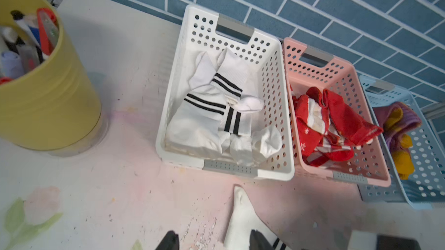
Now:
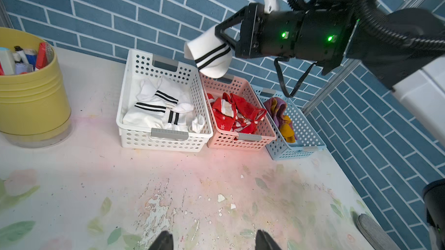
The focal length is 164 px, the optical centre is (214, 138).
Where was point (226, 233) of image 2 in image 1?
out of view
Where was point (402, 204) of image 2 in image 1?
out of view
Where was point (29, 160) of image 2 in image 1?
[53, 173]
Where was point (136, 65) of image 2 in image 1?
[194, 30]
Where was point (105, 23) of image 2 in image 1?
out of view
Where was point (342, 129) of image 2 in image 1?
out of view
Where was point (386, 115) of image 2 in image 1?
out of view
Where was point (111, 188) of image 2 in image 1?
[144, 227]
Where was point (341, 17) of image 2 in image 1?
out of view
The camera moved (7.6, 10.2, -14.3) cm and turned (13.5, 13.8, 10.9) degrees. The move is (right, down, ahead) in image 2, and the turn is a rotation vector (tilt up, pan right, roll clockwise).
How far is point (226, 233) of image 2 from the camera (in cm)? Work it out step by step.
Same point in image 1: out of view, so can't triangulate
Estimated depth ≈ 35.6 cm
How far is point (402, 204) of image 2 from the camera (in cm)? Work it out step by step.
Same point in image 1: out of view, so can't triangulate
Estimated depth ≈ 60.0 cm
